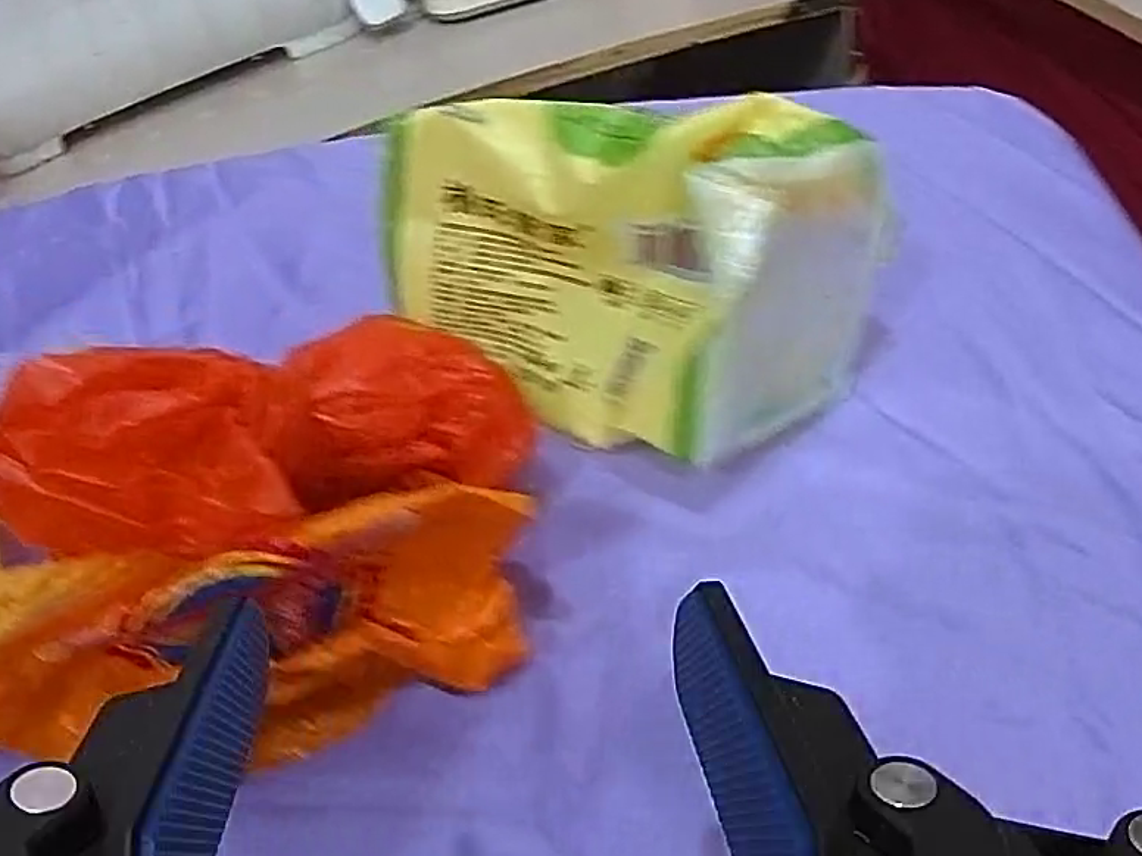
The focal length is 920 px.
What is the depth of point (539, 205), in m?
0.284
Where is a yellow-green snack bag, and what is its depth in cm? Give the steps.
Position in the image: (673, 283)
Edges: (635, 109), (642, 440)
Span in the image = √((642 - 635)² + (440 - 109)²) = 331 px
True span ≈ 9.9 cm
Depth = focal length · true span / span in the image = 920 · 9.9 / 331 = 27.5 cm
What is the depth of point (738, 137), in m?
0.241
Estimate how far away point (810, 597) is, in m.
0.248
